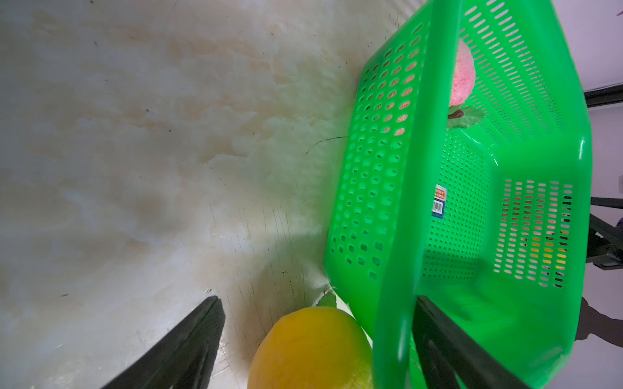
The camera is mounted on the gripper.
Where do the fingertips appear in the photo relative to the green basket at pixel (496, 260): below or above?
below
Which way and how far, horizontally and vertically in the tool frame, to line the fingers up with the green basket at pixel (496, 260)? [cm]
27.5 centimeters right and 15.0 centimeters down
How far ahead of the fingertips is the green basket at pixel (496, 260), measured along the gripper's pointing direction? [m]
around 0.182 meters
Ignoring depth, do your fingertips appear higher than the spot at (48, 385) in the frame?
yes
